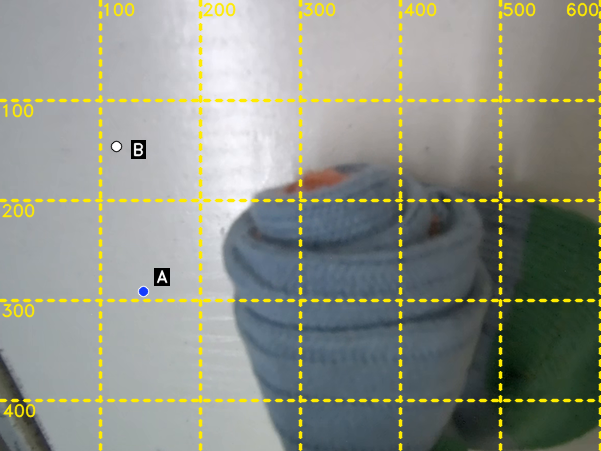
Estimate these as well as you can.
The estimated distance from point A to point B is 0.042 metres.
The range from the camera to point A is 0.116 metres.
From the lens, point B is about 0.098 metres away.
